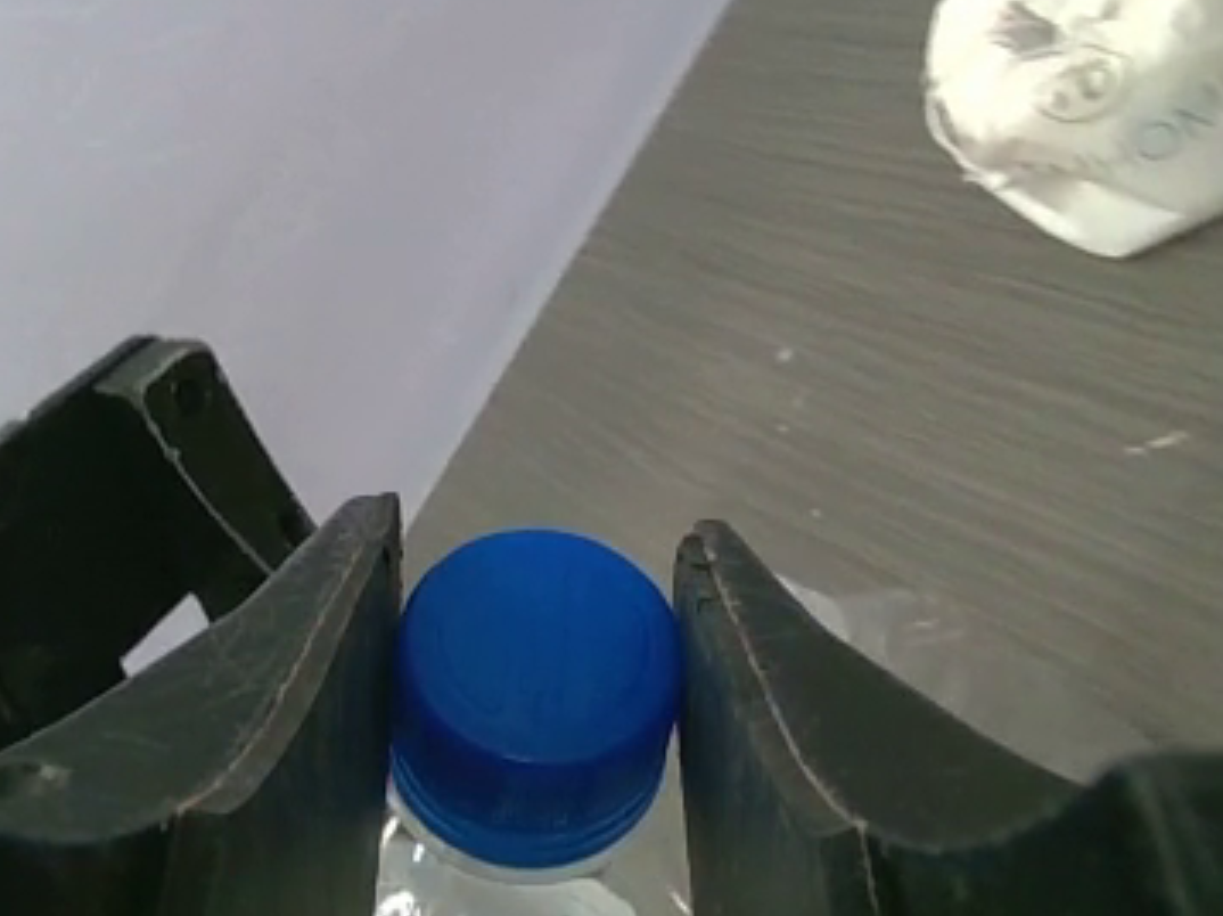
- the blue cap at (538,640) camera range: 5.0 inches
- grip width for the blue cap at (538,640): 1.0 inches
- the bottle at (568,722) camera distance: 4.8 inches
